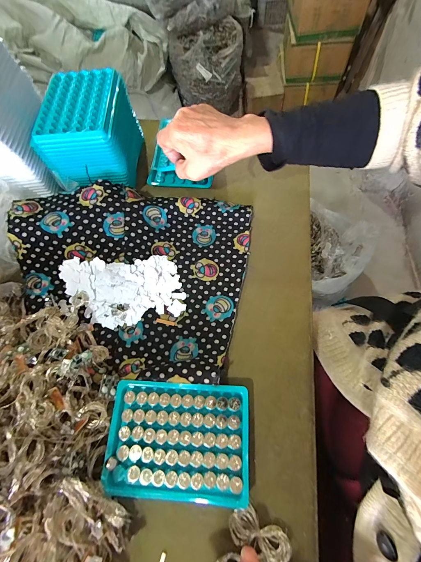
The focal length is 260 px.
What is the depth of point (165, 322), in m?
0.299
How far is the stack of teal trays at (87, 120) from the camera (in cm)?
35.6
